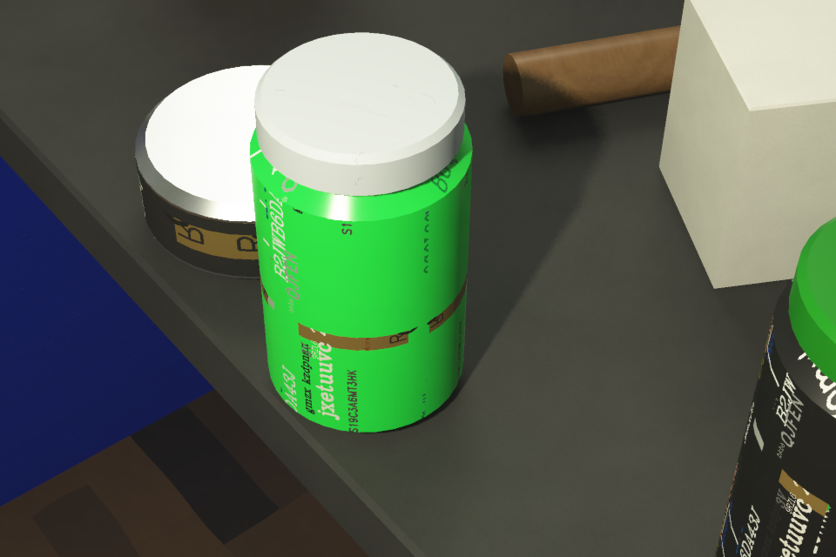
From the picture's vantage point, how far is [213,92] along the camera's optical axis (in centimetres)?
56.0

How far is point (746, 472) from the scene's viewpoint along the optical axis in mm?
406

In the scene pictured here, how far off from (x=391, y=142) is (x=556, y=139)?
193 mm

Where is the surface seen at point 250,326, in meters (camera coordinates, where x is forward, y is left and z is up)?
(0.525, 0.057, -0.016)

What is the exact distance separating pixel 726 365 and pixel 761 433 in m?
0.125

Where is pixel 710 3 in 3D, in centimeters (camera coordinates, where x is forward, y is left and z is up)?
(52.4, -9.9, 9.3)

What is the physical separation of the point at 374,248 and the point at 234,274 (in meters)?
0.118

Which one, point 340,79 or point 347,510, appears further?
point 347,510

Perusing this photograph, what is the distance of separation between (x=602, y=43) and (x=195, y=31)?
171mm

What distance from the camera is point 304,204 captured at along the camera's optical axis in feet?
1.393

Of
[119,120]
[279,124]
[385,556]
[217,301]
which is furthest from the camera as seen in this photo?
[119,120]

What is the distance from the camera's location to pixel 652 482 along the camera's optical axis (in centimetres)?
47.9

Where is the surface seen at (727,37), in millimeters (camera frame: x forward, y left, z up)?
(510, -102, 79)

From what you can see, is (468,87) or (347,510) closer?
(347,510)

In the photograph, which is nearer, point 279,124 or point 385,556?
point 279,124

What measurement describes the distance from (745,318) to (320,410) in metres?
0.153

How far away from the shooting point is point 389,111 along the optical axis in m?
0.424

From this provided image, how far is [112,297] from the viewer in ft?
4.158

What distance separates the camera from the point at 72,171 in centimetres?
58.2

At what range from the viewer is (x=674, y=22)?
0.653 meters

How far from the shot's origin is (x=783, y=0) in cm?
52.5

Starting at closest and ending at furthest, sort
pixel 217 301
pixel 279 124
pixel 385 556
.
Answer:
pixel 279 124
pixel 385 556
pixel 217 301

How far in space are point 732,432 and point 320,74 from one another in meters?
0.176
